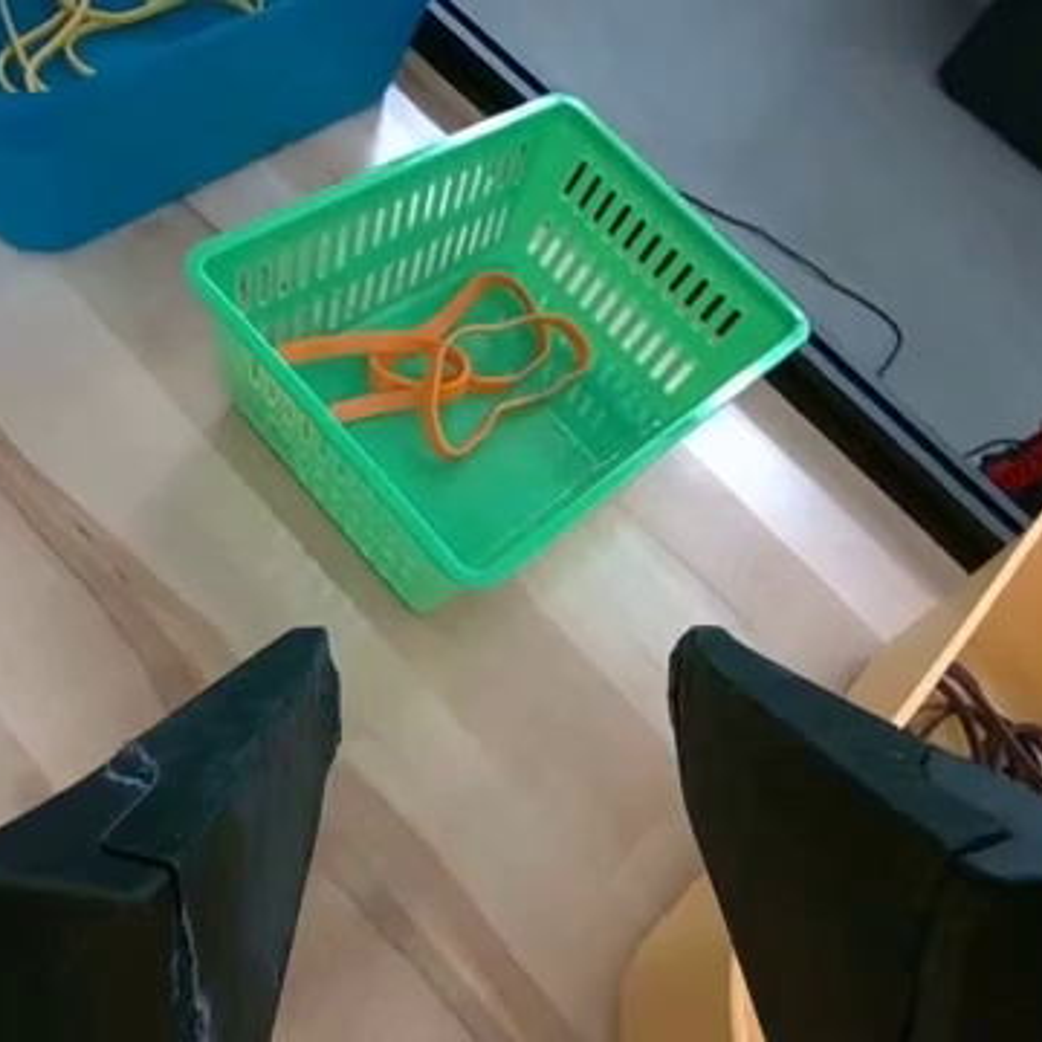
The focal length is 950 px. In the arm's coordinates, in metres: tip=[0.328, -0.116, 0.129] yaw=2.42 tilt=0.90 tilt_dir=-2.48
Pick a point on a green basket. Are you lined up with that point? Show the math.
Green basket: at (534, 201)
Going straight down, the gripper lands at: (338, 868)
Gap right in the picture ≈ 0.052 m
Gap up in the picture ≈ 0.213 m
Picture right, in the arm's axes = (cos(yaw), sin(yaw)) = (cos(2.42), sin(2.42)) = (-0.751, 0.661)
Picture up, in the arm's axes = (-sin(yaw), cos(yaw)) = (-0.661, -0.751)
Move = gap right × picture right + gap up × picture up = 0.052 × (-0.751, 0.661) + 0.213 × (-0.661, -0.751) = (-0.180, -0.126) m
Goal = tip + move = (0.328, -0.116) + (-0.180, -0.126) = (0.148, -0.242) m
Distance to move = √((-0.180)² + (-0.126)²) = 0.220 m
Lined up (within 0.02 m)? 0.220 ≥ 0.02, so no
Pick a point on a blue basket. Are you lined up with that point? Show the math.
Blue basket: at (224, 82)
Going straight down, the gripper lands at: (338, 868)
Gap right in the picture ≈ -0.053 m
Gap up in the picture ≈ 0.212 m
Picture right, in the arm's axes = (cos(yaw), sin(yaw)) = (cos(2.42), sin(2.42)) = (-0.751, 0.661)
Picture up, in the arm's axes = (-sin(yaw), cos(yaw)) = (-0.661, -0.751)
Move = gap right × picture right + gap up × picture up = -0.053 × (-0.751, 0.661) + 0.212 × (-0.661, -0.751) = (-0.100, -0.194) m
Goal = tip + move = (0.328, -0.116) + (-0.100, -0.194) = (0.228, -0.310) m
Distance to move = √((-0.100)² + (-0.194)²) = 0.218 m
Lined up (within 0.02 m)? 0.218 ≥ 0.02, so no
